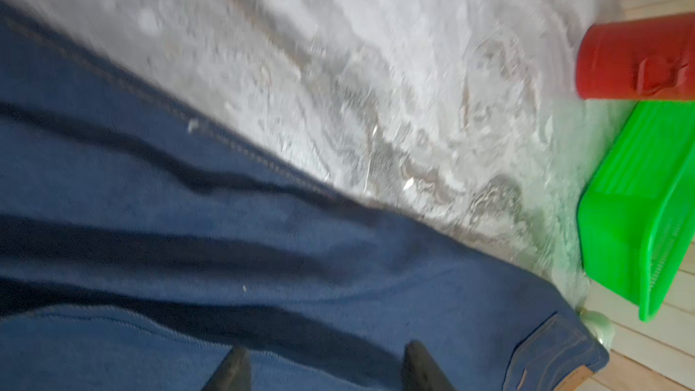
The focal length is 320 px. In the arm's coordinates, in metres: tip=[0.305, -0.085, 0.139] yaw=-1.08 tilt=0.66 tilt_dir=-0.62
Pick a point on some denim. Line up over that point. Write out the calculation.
Denim: pixel (96, 243)
Where the gripper would land: (211, 231)
Error right in the picture ≈ -0.055 m
Error up in the picture ≈ 0.006 m, ignoring height (the point only appears below the landing spot because of the viewpoint)
Picture right, in the arm's axes = (cos(yaw), sin(yaw)) = (cos(-1.08), sin(-1.08)) = (0.471, -0.882)
Picture up, in the arm's axes = (-sin(yaw), cos(yaw)) = (0.882, 0.471)
Move = error right × picture right + error up × picture up = -0.055 × (0.471, -0.882) + 0.006 × (0.882, 0.471) = (-0.021, 0.051) m
Target = tip + move = (0.305, -0.085) + (-0.021, 0.051) = (0.284, -0.034) m
Length of the move = √((-0.021)² + 0.051²) = 0.055 m
Lined up to begin with (within 0.02 m)? 0.055 ≥ 0.02, so no
